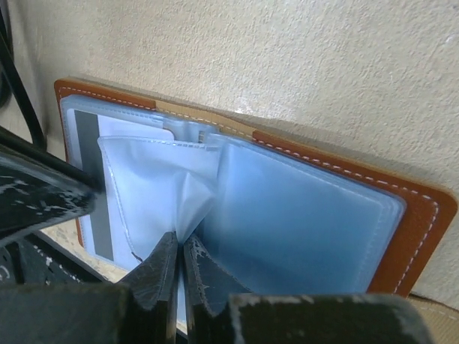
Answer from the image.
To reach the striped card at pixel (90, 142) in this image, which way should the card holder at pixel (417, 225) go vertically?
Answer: up
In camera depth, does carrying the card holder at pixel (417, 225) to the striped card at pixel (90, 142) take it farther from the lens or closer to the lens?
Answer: farther
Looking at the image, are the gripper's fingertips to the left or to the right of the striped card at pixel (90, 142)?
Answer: right
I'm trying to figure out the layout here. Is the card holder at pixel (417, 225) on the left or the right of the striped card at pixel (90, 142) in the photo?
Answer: right
